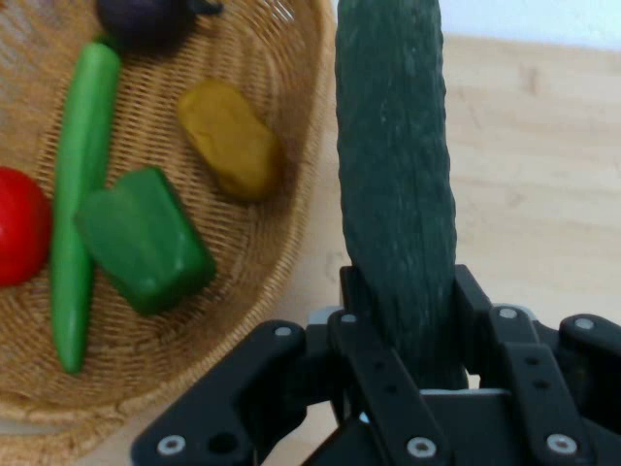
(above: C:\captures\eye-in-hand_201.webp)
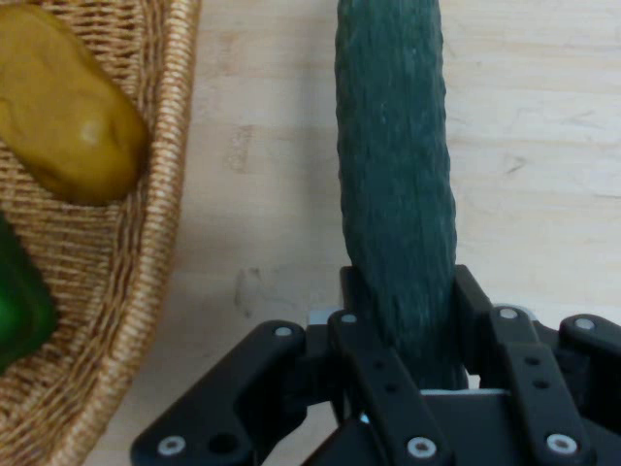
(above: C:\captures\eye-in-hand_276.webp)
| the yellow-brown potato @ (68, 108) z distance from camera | 217 mm |
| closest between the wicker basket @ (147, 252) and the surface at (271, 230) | the wicker basket @ (147, 252) |
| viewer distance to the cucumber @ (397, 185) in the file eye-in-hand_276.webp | 178 mm |
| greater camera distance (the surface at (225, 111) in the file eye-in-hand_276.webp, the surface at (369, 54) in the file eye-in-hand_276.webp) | the surface at (225, 111) in the file eye-in-hand_276.webp |
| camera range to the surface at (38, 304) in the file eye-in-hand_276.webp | 236 mm |
